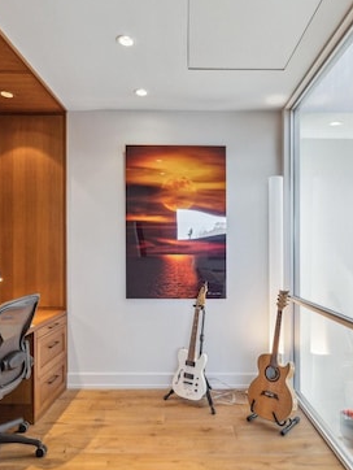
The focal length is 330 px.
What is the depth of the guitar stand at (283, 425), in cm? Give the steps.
Edges: (246, 418), (299, 422)
Real span ≈ 38.4 cm
Apparent span = √((299 - 246)² + (422 - 418)²) = 53 px
Depth = focal length · real span / apparent span = 330 · 38.4 / 53 = 239.1 cm
